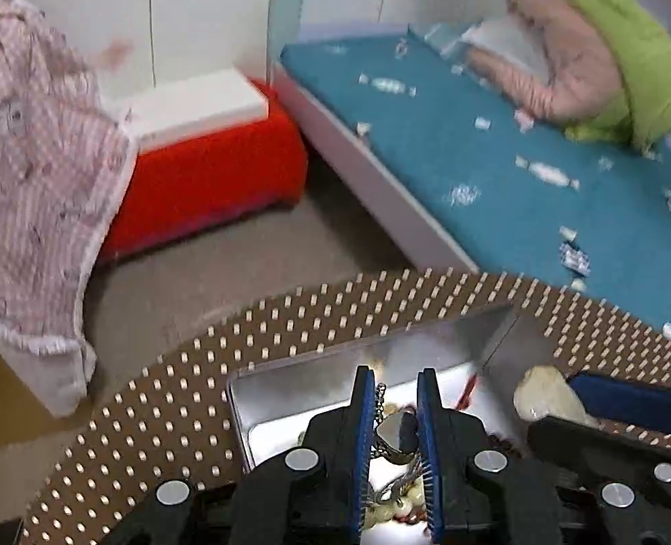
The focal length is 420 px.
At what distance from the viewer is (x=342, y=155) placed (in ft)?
3.364

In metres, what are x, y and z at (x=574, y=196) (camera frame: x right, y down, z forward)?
(0.547, -0.179, 0.842)

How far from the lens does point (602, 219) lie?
2.624 feet

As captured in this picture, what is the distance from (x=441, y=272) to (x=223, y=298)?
0.917m

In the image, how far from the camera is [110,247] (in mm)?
1039

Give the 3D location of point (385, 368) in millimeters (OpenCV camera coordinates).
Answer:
(24, 47, 199)

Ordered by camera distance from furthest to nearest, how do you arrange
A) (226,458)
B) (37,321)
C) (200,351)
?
(37,321) → (200,351) → (226,458)

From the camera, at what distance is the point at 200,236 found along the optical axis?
4.091 ft

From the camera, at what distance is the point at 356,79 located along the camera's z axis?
109.6cm

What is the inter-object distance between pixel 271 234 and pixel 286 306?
103.9 cm

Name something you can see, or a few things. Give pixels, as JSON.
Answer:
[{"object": "silvery chain", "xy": [403, 481]}]

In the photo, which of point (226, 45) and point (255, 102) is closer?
point (255, 102)

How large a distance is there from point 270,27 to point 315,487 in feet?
4.517

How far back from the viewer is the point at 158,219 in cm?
107.7

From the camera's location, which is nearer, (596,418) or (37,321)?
(596,418)

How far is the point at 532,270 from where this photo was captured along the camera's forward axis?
2.239ft

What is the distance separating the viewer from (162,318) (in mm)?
1060

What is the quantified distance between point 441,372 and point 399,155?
71.7 centimetres
